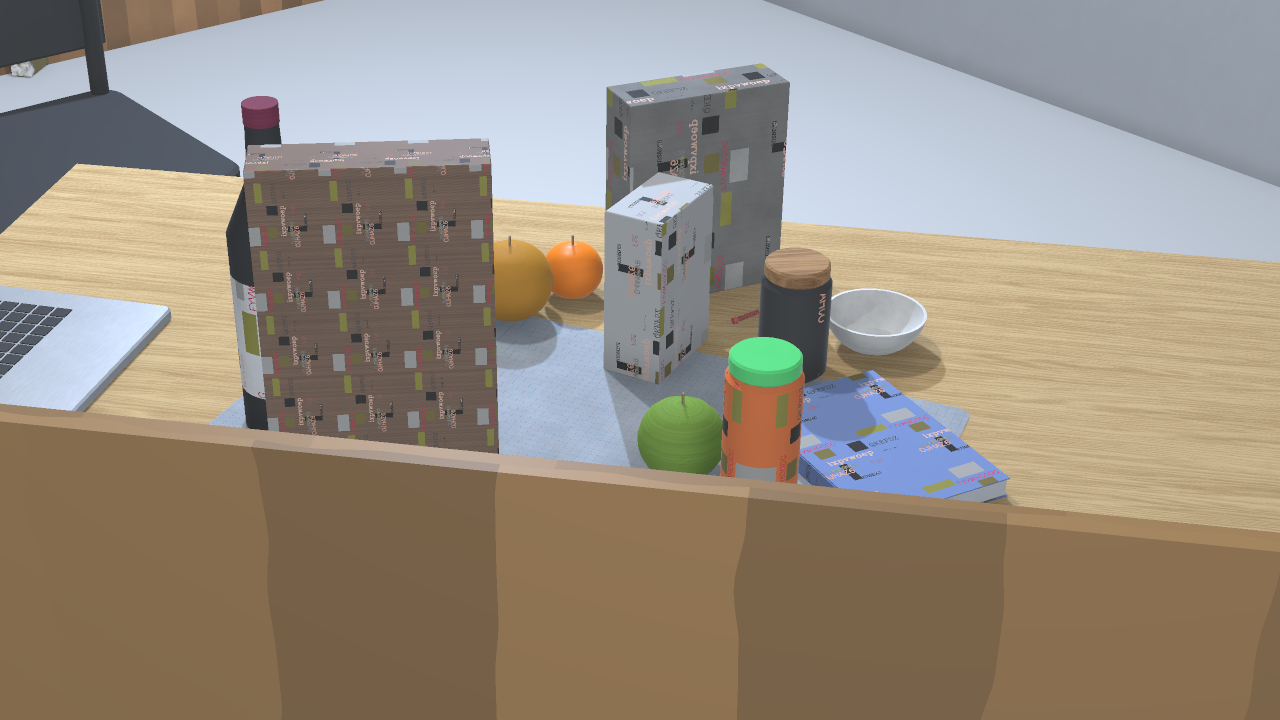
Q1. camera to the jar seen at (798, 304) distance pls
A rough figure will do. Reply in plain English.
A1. Roughly 5 feet.

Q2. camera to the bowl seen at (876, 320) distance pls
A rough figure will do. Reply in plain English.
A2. Roughly 6 feet.

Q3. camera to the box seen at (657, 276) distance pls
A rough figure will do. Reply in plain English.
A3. Roughly 5 feet.

